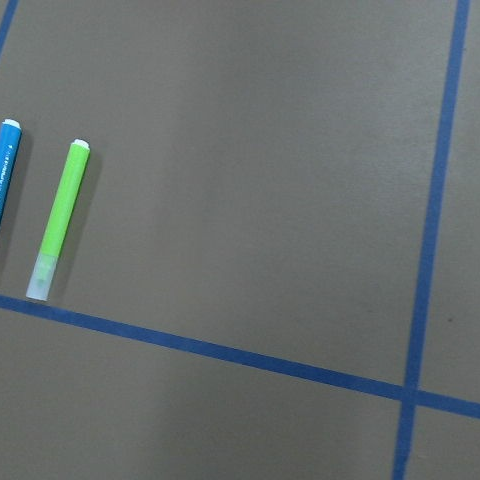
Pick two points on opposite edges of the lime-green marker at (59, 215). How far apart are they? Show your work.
Actual size: about 13.4 cm
Opposite edges: (35, 298), (82, 140)
Size in pixels = sqrt((82 - 35)^2 + (298 - 140)^2) = 165 px
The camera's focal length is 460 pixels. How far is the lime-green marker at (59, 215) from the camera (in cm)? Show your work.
Depth = focal length * actual size / size in pixels = 460 * 13.4 / 165 = 37.4 cm
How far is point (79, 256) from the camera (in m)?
0.375
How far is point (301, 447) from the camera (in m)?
0.323
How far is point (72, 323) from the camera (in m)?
0.364
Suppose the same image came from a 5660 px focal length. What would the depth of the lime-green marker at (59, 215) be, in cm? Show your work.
Depth = focal length * actual size / size in pixels = 5660 * 13.4 / 165 = 459.7 cm
